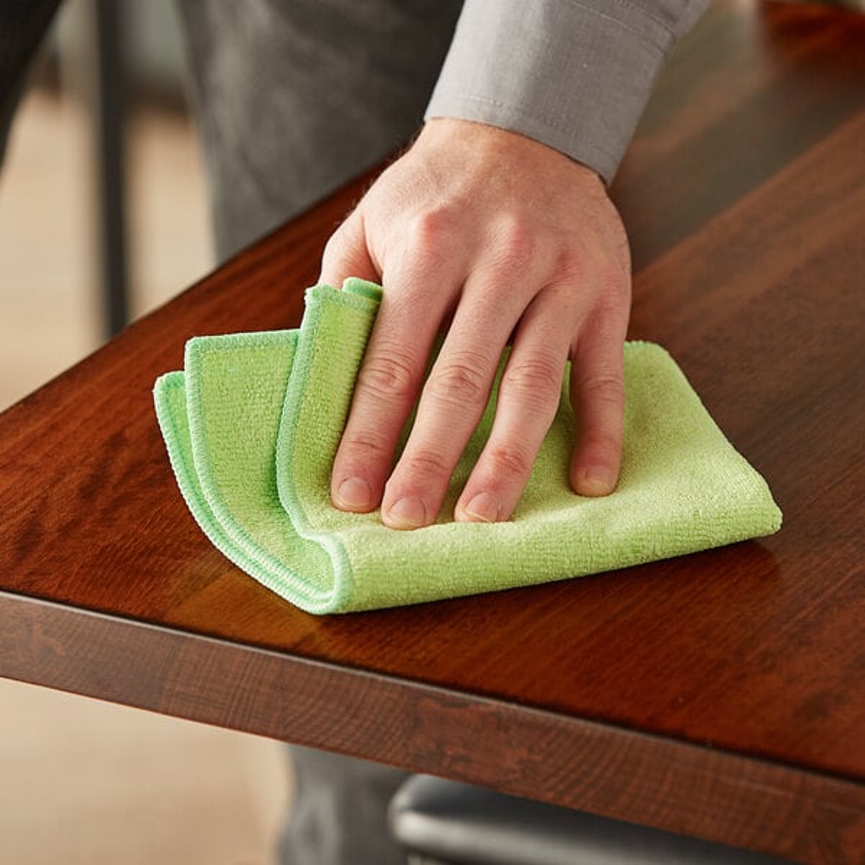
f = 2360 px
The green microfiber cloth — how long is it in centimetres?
20.0
